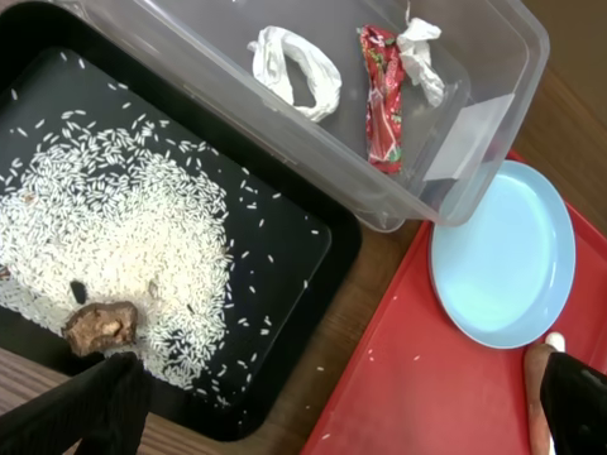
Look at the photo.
Pushing the black tray at (12, 58) to the red tray at (428, 398) moves it, in depth from the camera, farther
To sit at the horizontal centre of the frame, the red tray at (428, 398) should move left.
Side of the black tray at (12, 58) the gripper is on (as seen in the image): right
Compared with the black tray at (12, 58), the pale blue bowl at (503, 257) is, in distance from the camera, farther.
